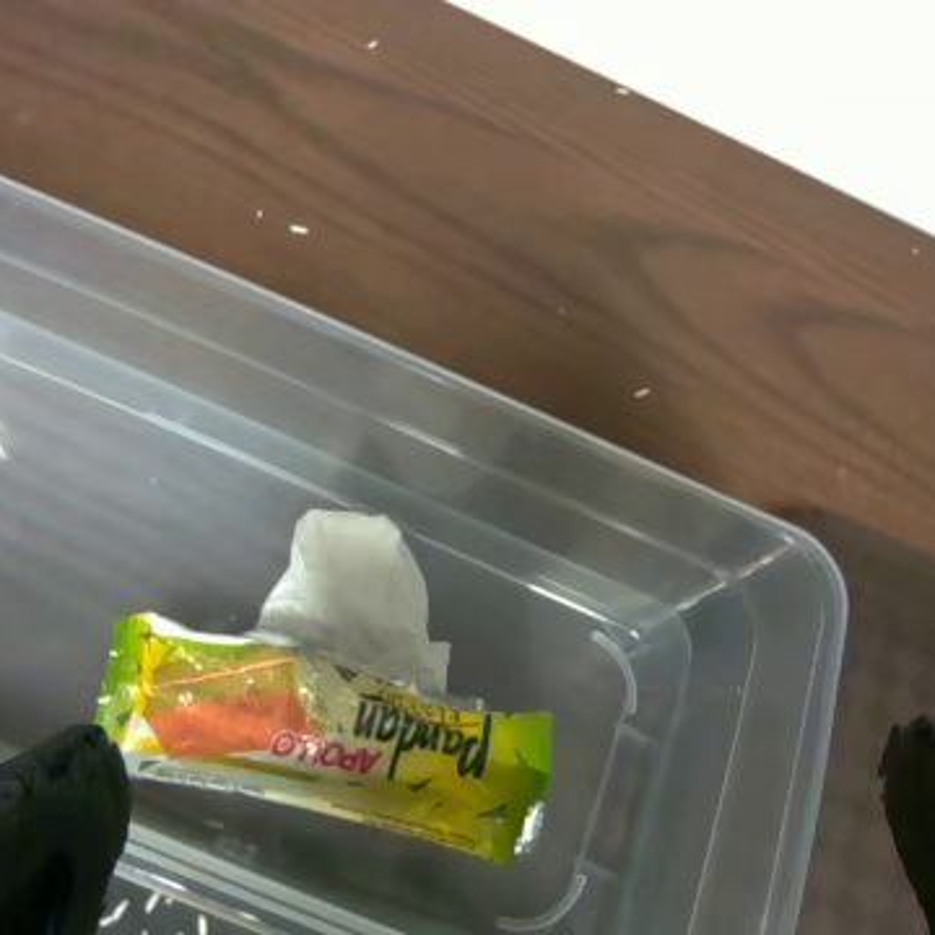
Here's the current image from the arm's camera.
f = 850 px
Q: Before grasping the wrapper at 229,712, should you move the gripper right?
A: No
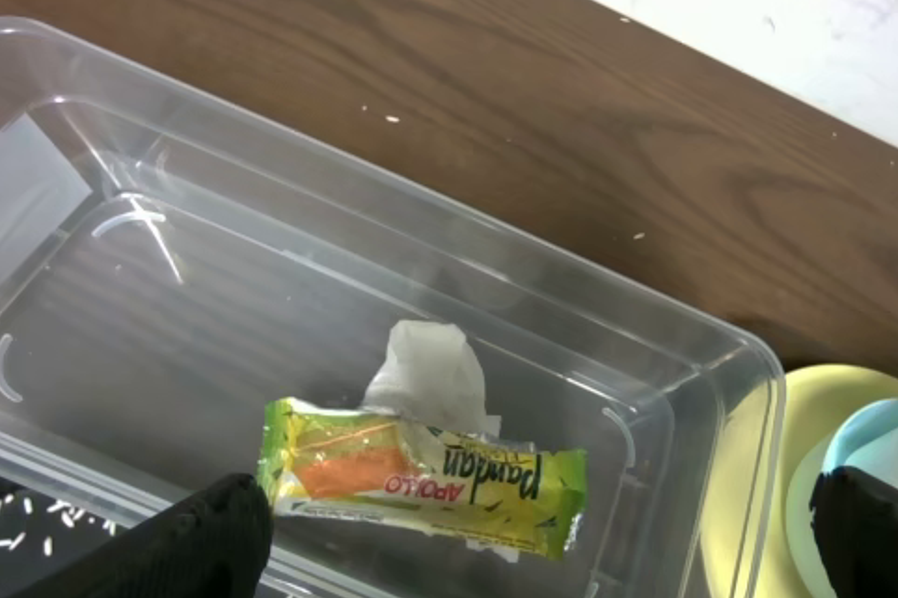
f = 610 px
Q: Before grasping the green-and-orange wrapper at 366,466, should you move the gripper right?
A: No
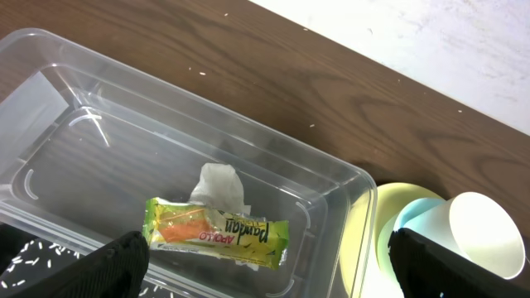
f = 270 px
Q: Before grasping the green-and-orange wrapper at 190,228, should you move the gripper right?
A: No
